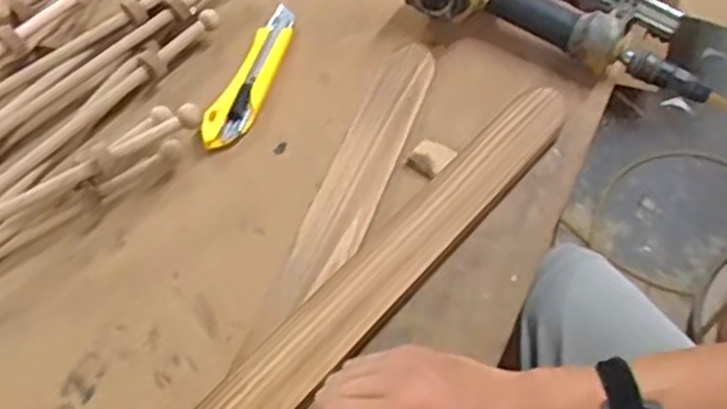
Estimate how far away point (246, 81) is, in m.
0.673
